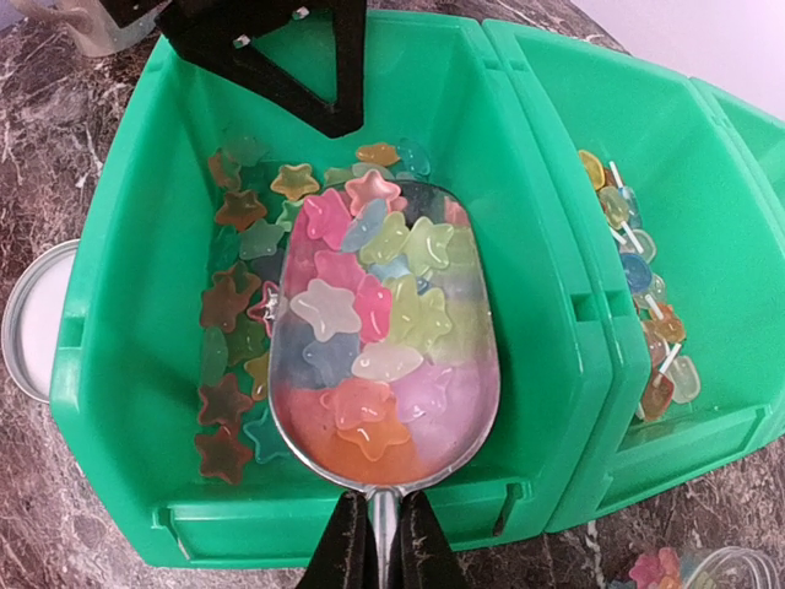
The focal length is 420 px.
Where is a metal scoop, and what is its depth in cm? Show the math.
Position in the image: (448, 426)
Edges: (270, 384), (498, 384)
Size in pixels = 498 − 270 = 228 px
Real size ≈ 5.8 cm
Distance = focal length × real size / size in pixels = 420 × 5.8 / 228 = 10.7 cm
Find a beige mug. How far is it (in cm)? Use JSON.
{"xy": [99, 37], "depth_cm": 23.1}
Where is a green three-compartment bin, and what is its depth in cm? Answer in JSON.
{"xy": [503, 98], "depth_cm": 11.7}
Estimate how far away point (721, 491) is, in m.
0.185
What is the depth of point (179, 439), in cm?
11.2
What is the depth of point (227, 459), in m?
0.126
